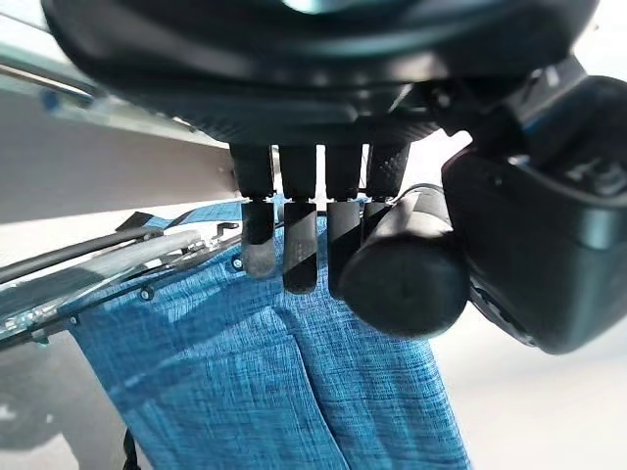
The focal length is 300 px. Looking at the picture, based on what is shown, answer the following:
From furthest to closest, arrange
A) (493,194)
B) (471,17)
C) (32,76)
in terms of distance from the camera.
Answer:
(32,76), (493,194), (471,17)

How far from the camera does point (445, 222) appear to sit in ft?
0.29

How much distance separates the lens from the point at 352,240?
133 mm

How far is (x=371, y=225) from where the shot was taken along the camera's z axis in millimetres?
129

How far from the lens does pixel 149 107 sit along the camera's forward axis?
0.195 ft

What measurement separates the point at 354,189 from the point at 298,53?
0.09m

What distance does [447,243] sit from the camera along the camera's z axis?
78 mm

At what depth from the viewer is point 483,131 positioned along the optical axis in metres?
0.06

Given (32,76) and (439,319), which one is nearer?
(439,319)

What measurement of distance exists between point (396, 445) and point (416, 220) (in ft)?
0.68

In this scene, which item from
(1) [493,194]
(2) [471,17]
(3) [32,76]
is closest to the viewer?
(2) [471,17]

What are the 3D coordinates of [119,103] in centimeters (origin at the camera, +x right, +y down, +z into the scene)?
(-22.9, -15.7, 32.6)

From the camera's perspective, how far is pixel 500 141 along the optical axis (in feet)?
0.20

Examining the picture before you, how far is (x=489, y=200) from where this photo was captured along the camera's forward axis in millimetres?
64

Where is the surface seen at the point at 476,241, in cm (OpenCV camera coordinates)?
(3.7, -0.1, 7.3)

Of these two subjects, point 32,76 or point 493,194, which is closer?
point 493,194

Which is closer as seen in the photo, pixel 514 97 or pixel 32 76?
pixel 514 97

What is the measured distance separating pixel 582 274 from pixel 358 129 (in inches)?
2.32

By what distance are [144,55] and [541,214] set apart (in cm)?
7.4

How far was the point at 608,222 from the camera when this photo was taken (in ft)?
0.16

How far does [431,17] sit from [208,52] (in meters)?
0.03

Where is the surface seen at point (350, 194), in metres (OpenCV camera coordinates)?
(0.010, -0.023, 0.132)
